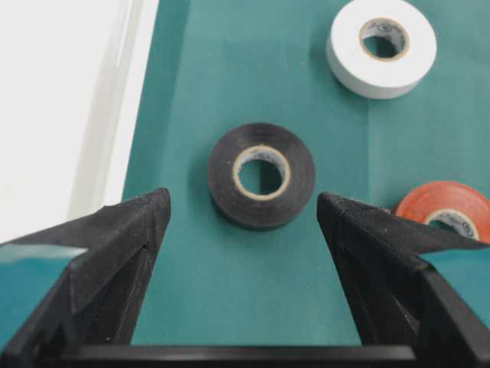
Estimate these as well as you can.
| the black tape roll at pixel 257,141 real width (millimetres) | 68 |
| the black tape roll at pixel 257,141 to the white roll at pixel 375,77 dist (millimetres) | 97 |
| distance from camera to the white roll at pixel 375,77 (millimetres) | 338 |
